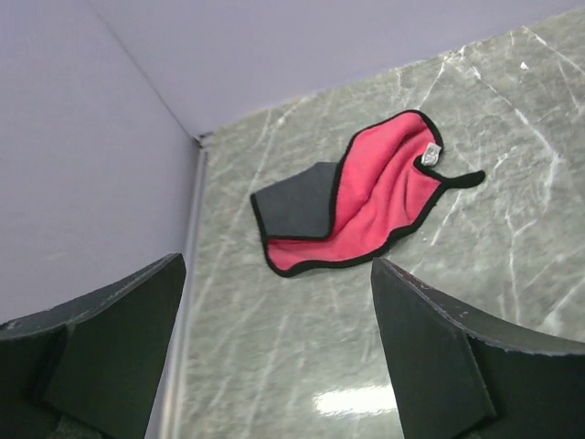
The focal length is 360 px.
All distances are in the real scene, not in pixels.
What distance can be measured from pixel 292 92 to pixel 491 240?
414 millimetres

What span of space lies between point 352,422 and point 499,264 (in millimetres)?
217

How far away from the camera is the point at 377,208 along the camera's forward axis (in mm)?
446

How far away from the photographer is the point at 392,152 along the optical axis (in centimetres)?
46.6

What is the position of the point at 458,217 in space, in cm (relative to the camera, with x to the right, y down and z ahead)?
(19.3, -0.5, 41.2)

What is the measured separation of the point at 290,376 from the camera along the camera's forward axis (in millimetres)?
381

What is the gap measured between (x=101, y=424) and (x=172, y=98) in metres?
0.635

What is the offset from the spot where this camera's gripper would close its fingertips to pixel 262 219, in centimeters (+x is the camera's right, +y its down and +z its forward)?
(-3.3, -2.1, 33.8)

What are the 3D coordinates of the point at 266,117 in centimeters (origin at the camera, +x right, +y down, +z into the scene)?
(-4.4, -18.6, 63.9)

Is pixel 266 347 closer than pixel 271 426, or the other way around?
pixel 271 426

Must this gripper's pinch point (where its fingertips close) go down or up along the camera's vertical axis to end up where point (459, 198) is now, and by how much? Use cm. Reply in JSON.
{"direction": "up", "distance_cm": 4.6}

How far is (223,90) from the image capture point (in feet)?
2.055

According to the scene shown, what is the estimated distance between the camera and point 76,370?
0.250 ft

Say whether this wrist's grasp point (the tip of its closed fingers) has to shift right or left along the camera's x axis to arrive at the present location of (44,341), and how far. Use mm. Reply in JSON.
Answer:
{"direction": "left", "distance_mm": 41}

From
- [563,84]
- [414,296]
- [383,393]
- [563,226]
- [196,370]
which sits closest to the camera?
[414,296]

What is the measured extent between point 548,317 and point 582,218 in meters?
0.117

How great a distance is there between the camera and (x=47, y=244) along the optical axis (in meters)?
0.351

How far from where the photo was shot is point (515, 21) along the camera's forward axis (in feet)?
1.772

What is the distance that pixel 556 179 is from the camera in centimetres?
39.6

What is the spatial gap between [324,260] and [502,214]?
0.206 m

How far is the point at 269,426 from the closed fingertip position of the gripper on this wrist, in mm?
285

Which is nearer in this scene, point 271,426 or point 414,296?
point 414,296

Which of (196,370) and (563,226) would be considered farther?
(196,370)

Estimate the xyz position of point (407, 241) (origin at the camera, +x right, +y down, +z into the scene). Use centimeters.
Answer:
(13.5, 2.3, 41.8)

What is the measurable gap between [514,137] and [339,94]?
277mm

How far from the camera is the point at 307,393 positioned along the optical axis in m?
0.365

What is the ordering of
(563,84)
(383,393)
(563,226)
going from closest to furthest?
(383,393), (563,226), (563,84)
